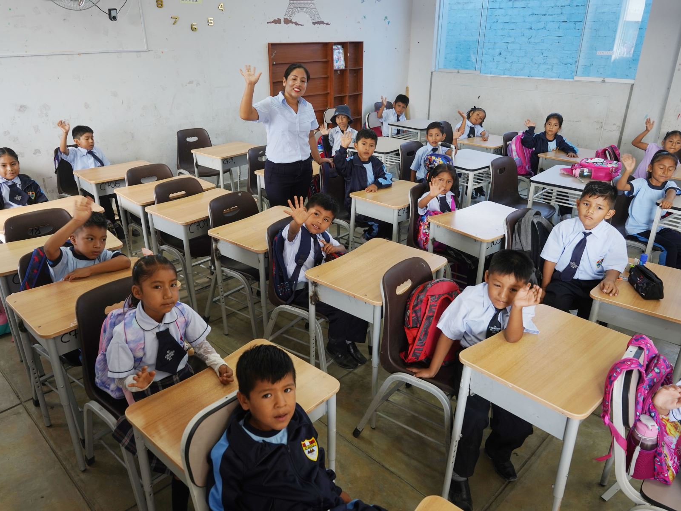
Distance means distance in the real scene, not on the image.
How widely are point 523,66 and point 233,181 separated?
4495 millimetres

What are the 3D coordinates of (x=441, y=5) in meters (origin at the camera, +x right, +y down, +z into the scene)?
(1.64, -4.07, 7.82)

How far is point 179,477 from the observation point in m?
1.32

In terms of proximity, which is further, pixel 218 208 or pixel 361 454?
pixel 218 208

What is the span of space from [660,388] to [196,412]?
1.44m

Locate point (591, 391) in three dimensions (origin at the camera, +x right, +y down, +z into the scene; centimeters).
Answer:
(80, 43, 153)

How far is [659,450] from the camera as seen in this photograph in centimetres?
149

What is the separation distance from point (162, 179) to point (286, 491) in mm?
3408

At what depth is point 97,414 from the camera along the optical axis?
1749mm

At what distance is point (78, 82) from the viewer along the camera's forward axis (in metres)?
4.77

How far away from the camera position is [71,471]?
208 cm

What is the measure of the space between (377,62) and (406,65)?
2.49ft

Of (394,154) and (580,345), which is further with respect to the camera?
(394,154)

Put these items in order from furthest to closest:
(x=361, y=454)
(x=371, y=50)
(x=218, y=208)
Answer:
(x=371, y=50) > (x=218, y=208) > (x=361, y=454)

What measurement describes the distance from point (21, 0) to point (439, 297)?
467 cm

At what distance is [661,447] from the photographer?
4.88 ft

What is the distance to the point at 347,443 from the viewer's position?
2.26 metres

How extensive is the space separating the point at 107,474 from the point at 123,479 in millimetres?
88

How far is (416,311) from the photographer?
2.01 meters

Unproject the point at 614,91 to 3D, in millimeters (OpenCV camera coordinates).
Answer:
(3485, -2083, 6150)

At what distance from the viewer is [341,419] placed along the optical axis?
2.41 meters

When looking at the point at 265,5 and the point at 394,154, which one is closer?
the point at 394,154

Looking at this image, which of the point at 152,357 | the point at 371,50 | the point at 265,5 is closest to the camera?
the point at 152,357
